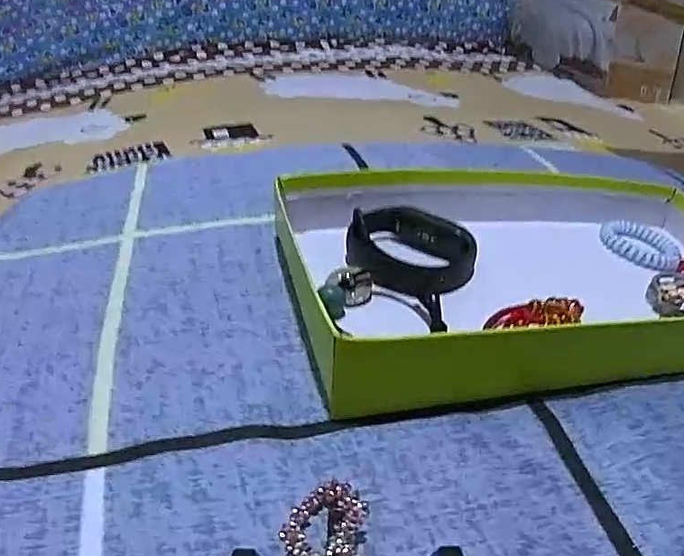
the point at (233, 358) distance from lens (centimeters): 21.1
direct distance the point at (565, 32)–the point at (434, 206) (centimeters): 125.4
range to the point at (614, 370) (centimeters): 19.8
